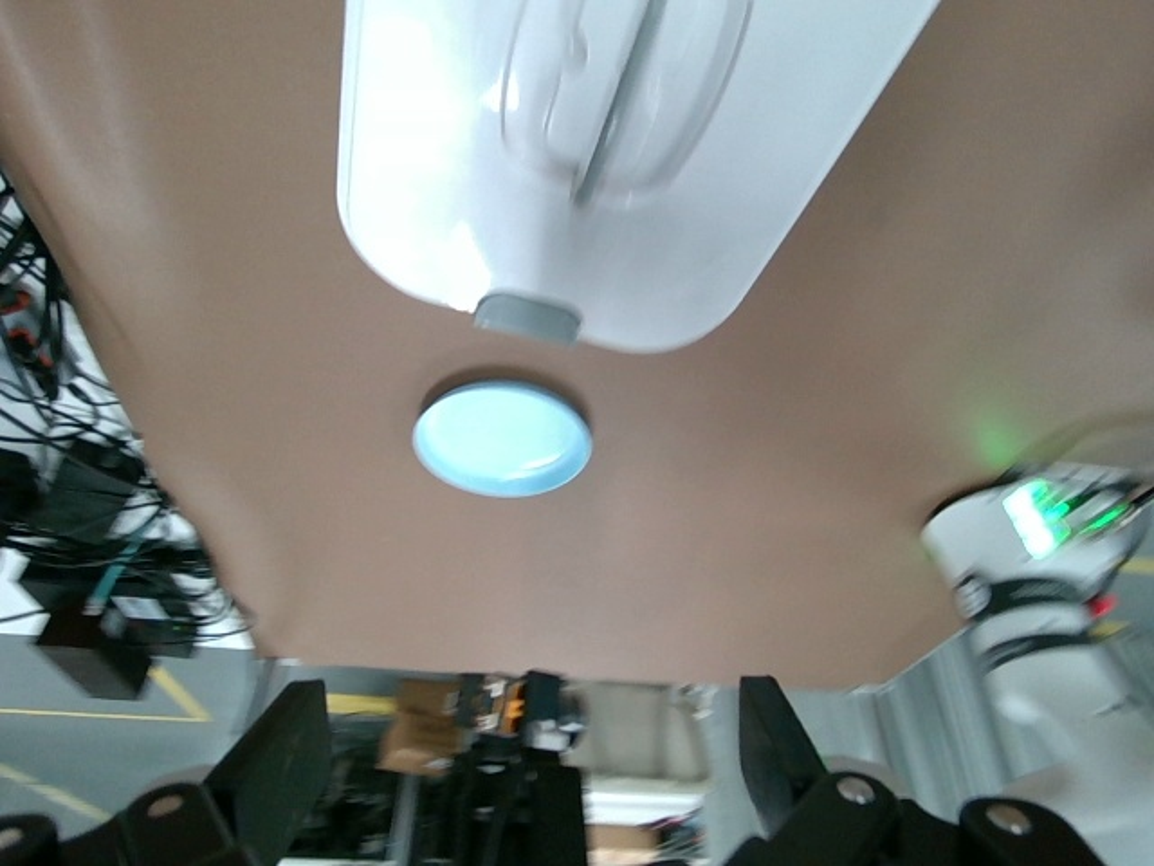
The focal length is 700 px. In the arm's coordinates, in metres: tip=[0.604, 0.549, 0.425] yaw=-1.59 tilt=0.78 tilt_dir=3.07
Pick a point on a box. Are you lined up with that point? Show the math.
Box: at (595, 163)
Spot straight below the gripper: (575, 119)
Offset right in the picture ~ 0.010 m
Offset up in the picture ~ -0.023 m
Picture right, in the arm's axes = (cos(yaw), sin(yaw)) = (cos(-1.59), sin(-1.59)) = (-0.019, -1.000)
Picture up, in the arm's axes = (-sin(yaw), cos(yaw)) = (1.000, -0.019)
Move = offset right * picture right + offset up * picture up = 0.010 * (-0.019, -1.000) + (-0.023) * (1.000, -0.019) = (-0.023, -0.010) m
Target = tip + move = (0.604, 0.549) + (-0.023, -0.010) = (0.581, 0.539) m
Distance to move = sqrt((-0.023)**2 + (-0.010)**2) = 0.025 m
Lined up (within 0.02 m)? 0.025 >= 0.02, so no
